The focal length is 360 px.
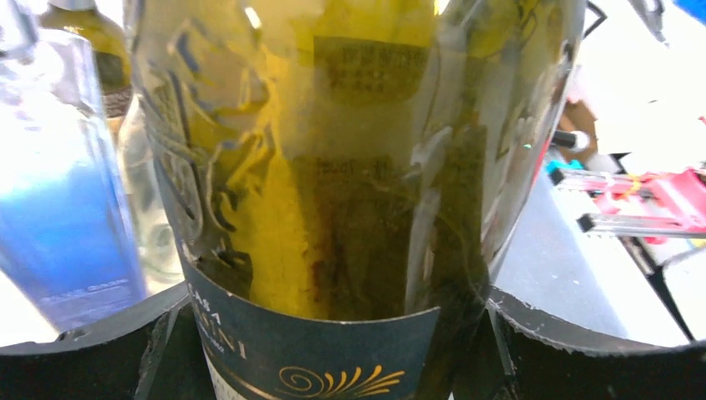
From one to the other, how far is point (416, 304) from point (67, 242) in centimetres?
19.9

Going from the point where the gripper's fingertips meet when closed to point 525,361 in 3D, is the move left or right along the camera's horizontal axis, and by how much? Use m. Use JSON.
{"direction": "right", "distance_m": 0.039}

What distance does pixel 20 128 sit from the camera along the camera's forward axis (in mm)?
130

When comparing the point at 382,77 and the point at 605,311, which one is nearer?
the point at 382,77

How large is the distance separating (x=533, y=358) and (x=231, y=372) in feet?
0.197

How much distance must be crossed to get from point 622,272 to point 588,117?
65.57 inches

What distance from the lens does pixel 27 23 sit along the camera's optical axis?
12.4 cm

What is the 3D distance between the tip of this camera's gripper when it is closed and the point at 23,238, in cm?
15.2

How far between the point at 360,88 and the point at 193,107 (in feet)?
0.081

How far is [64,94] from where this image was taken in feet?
0.438

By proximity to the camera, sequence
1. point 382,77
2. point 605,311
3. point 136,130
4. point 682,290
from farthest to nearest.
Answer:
point 682,290 > point 605,311 > point 136,130 > point 382,77

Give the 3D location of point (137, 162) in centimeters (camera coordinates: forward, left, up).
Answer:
(27.1, 16.9, 3.1)

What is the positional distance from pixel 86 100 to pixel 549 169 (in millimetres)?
788

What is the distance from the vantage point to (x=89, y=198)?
168 millimetres

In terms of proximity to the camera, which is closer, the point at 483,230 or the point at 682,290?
the point at 483,230

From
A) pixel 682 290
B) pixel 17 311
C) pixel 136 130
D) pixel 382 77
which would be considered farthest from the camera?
pixel 682 290

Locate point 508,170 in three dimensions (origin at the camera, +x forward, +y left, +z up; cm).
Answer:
(6.2, -2.6, 0.6)

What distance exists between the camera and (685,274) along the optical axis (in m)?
0.703

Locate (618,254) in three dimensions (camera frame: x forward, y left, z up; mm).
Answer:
(655, -482, -95)

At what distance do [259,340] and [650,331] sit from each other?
2.337 feet

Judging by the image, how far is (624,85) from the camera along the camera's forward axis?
1804mm

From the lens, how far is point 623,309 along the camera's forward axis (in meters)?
0.567

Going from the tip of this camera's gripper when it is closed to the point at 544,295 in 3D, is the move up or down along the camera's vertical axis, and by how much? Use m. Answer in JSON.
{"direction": "down", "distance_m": 0.112}

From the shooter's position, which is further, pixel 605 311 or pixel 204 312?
pixel 605 311

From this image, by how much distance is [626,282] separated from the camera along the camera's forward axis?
612 mm

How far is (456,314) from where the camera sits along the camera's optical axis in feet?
0.238

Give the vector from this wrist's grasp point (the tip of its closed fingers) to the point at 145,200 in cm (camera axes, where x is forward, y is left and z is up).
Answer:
(13.9, 16.5, 2.7)
